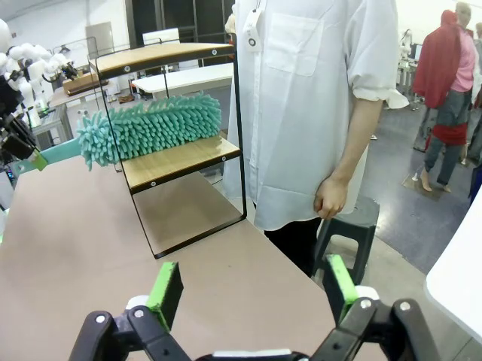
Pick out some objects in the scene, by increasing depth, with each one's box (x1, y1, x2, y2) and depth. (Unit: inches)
white table: [426, 191, 482, 343]; 14.5 in
white table: [0, 156, 334, 361]; 20.3 in
clothed mannequin: [234, 0, 407, 275]; 21.3 in
dark gray plastic stool: [313, 196, 380, 284]; 45.2 in
clothed mannequin: [413, 10, 461, 109]; 55.2 in
clothed mannequin: [420, 2, 479, 192]; 63.6 in
white table: [132, 63, 233, 99]; 74.1 in
white table: [49, 87, 101, 108]; 80.7 in
brown wooden box: [63, 73, 108, 96]; 83.0 in

